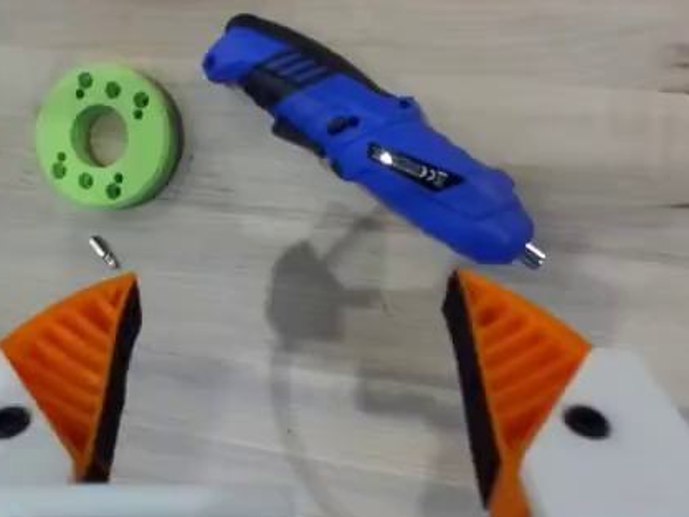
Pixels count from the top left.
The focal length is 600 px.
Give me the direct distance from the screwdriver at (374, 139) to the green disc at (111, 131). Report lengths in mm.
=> 173 mm
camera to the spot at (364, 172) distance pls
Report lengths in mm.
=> 319 mm
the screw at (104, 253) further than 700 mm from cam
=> No
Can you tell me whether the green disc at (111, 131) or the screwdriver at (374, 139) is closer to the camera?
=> The screwdriver
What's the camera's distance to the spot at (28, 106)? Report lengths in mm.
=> 378 mm
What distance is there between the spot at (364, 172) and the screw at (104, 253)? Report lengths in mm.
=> 179 mm
